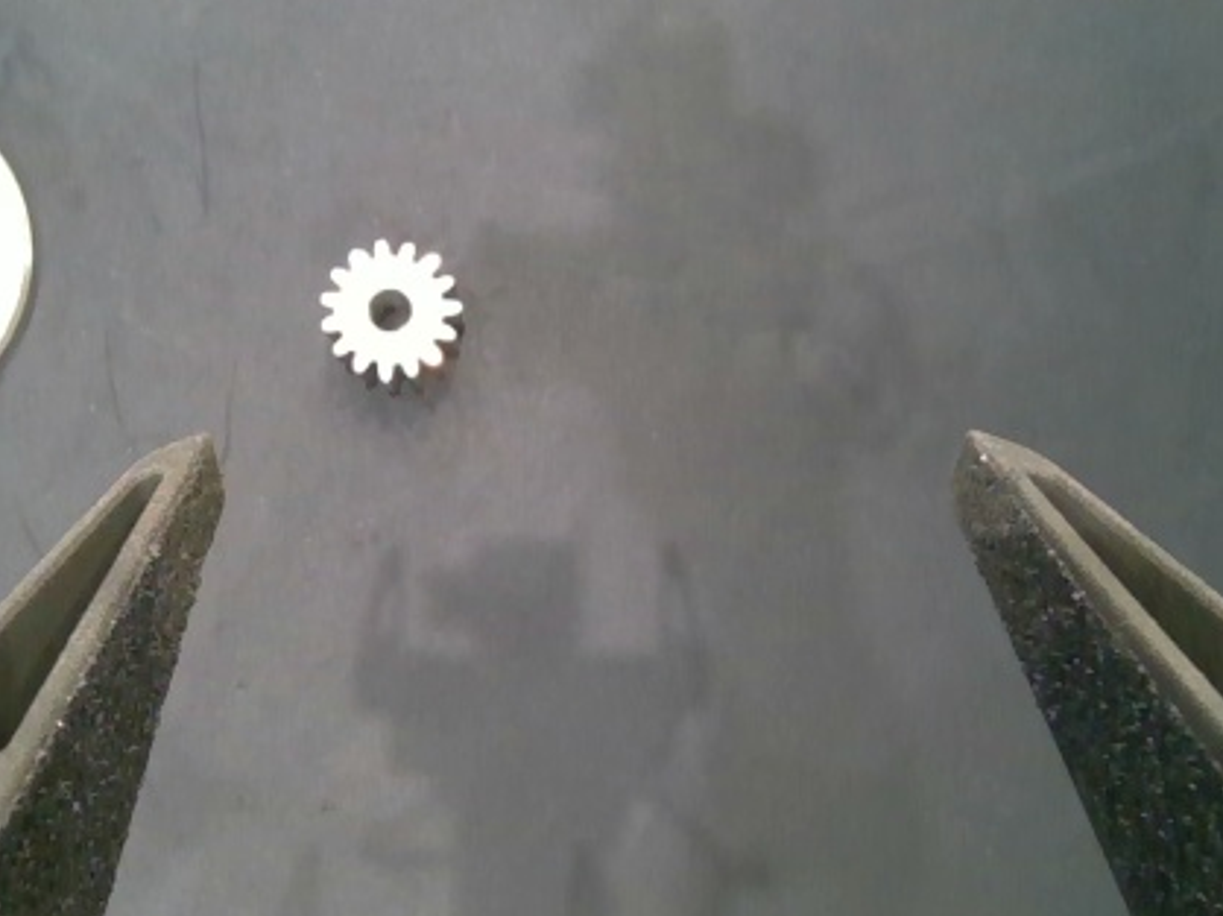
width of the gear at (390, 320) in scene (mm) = 43
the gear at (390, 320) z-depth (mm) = 352
